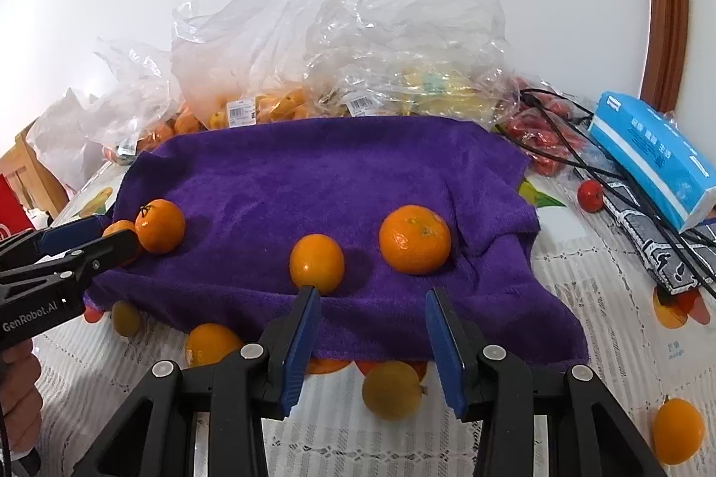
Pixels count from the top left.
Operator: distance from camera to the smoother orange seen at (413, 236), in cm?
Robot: 16.5 cm
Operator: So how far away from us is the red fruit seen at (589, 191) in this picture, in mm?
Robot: 211 mm
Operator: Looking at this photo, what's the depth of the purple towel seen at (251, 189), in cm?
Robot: 26.2 cm
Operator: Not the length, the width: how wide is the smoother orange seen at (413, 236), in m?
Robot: 0.041 m
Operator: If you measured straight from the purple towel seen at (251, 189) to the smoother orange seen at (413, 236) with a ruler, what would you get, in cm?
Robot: 16.7 cm
